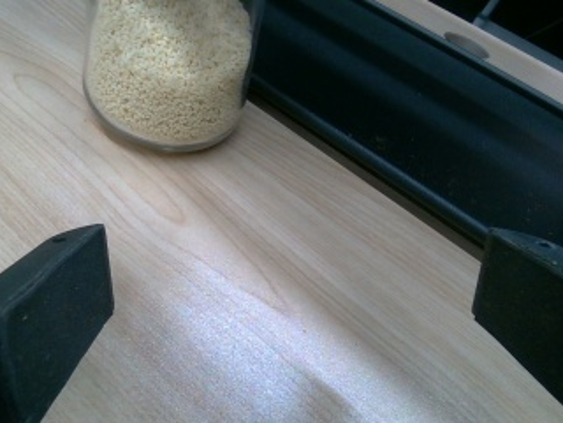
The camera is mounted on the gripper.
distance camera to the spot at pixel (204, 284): 122 mm.
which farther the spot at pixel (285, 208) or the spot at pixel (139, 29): The spot at pixel (285, 208).
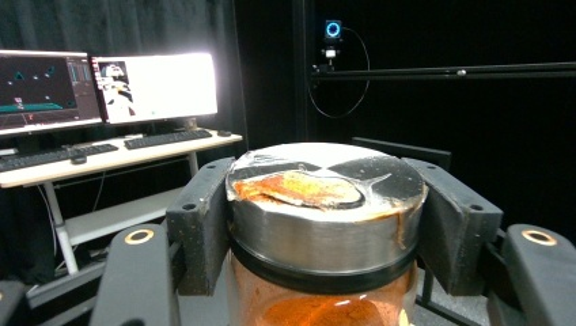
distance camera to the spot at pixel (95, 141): 1425 mm.
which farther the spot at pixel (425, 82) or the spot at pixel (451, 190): The spot at pixel (425, 82).
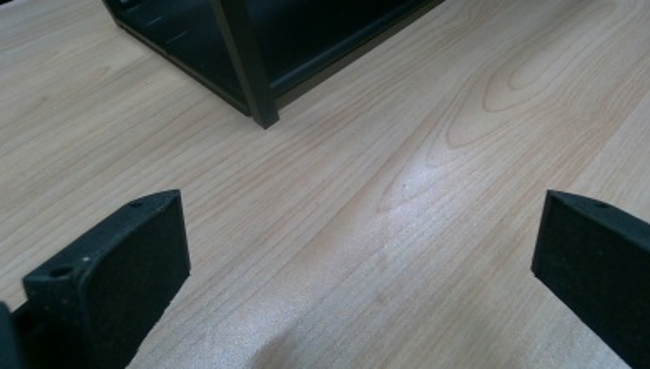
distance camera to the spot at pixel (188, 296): 131 mm.
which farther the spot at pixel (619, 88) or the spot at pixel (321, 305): The spot at pixel (619, 88).
